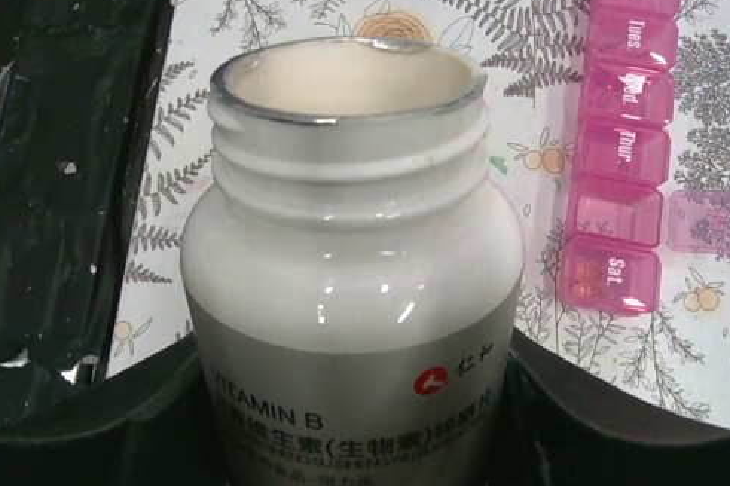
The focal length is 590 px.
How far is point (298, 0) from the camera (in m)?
0.300
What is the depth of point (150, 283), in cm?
26.7
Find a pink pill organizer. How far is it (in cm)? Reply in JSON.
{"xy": [610, 268], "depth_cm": 24.7}
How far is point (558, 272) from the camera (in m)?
0.268
